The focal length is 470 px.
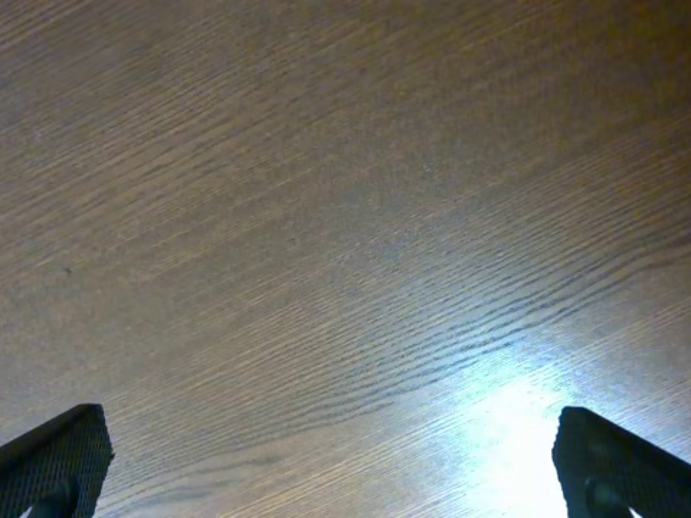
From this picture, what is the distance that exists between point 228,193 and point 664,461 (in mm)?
227

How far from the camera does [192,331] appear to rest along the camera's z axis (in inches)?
10.53

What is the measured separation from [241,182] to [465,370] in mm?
174

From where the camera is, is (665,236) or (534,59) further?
(665,236)

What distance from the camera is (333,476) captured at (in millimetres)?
292

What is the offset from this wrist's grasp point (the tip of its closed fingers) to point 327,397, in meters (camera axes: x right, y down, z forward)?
(-0.007, 0.050, 0.188)

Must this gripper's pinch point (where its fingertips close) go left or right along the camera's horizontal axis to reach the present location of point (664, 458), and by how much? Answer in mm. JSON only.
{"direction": "right", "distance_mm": 52}

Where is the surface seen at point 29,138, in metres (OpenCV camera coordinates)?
(-0.169, -0.064, 0.241)

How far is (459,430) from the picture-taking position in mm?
295

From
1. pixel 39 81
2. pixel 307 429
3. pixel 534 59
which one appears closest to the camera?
pixel 39 81

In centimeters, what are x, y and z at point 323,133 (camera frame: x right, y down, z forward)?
(-1.2, -6.9, 25.6)

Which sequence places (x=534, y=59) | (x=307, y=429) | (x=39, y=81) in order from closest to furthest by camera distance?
1. (x=39, y=81)
2. (x=534, y=59)
3. (x=307, y=429)

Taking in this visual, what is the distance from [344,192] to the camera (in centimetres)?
26.3

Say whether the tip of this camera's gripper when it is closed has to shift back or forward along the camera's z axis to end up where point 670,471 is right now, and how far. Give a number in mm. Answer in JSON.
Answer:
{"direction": "back", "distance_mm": 27}

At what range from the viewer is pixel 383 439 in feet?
0.955

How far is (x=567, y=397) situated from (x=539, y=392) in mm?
20

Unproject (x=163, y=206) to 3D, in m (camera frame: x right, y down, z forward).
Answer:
(-0.101, -0.029, 0.254)

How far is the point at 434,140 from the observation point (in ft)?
0.861

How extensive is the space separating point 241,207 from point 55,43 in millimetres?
127

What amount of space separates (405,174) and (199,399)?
0.585 ft

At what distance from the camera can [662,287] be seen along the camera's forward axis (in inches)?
11.49

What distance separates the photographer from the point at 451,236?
0.273 meters

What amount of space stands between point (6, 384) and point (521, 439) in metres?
0.314

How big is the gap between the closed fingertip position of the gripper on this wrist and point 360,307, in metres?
0.181

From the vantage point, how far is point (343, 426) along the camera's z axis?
287mm

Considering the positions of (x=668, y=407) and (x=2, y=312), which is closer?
(x=2, y=312)
